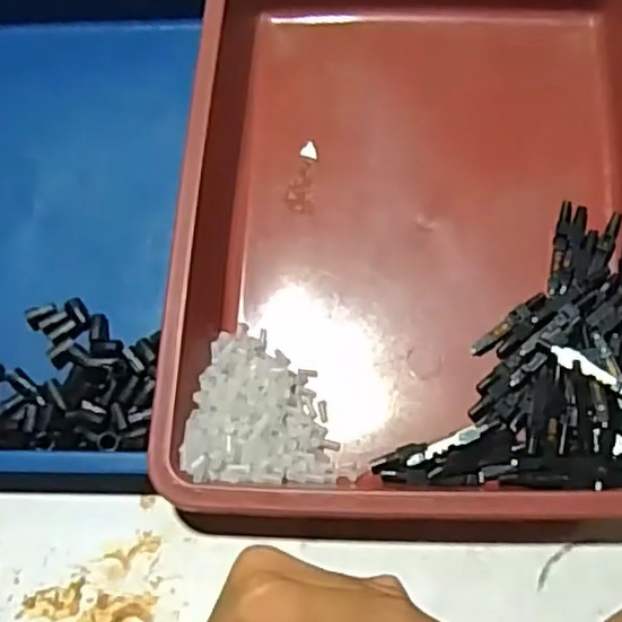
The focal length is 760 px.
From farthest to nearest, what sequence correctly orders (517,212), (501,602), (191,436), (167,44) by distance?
(167,44) → (517,212) → (191,436) → (501,602)

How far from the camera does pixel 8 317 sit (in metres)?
0.468

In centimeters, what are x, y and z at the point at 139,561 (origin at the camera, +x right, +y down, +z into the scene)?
(-8.3, 12.4, 38.9)

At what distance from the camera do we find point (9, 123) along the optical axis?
523 mm

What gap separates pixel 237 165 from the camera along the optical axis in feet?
1.557

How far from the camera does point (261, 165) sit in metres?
0.476

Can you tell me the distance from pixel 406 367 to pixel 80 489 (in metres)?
0.184

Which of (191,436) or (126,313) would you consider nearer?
(191,436)

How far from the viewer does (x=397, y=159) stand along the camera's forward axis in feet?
1.559

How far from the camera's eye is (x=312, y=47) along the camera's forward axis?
50.5 centimetres

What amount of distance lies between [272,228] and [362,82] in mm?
118

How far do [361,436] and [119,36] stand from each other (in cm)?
31.0

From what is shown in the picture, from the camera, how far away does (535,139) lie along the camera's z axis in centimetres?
46.0

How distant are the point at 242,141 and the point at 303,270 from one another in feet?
0.304

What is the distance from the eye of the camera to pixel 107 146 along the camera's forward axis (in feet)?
1.666

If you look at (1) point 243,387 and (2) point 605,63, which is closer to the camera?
(1) point 243,387

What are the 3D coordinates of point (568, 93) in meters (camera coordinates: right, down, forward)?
(0.162, -0.137, 0.464)

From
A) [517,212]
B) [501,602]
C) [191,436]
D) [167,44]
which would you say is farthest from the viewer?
[167,44]

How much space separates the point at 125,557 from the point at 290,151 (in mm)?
251

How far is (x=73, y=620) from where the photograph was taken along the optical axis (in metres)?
0.373

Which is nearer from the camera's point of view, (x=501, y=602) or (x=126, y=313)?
(x=501, y=602)

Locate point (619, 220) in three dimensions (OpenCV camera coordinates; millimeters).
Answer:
(182, -54, 430)

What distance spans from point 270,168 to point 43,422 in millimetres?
194
